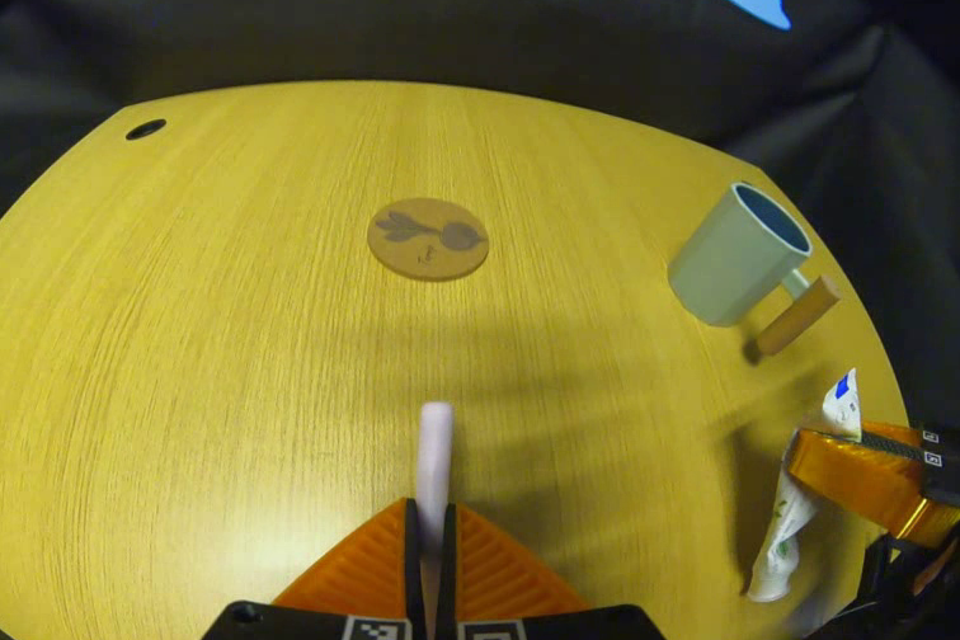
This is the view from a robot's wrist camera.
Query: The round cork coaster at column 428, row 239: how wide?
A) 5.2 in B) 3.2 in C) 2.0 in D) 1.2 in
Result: B
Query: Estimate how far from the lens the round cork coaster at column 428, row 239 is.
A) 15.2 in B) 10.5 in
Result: B
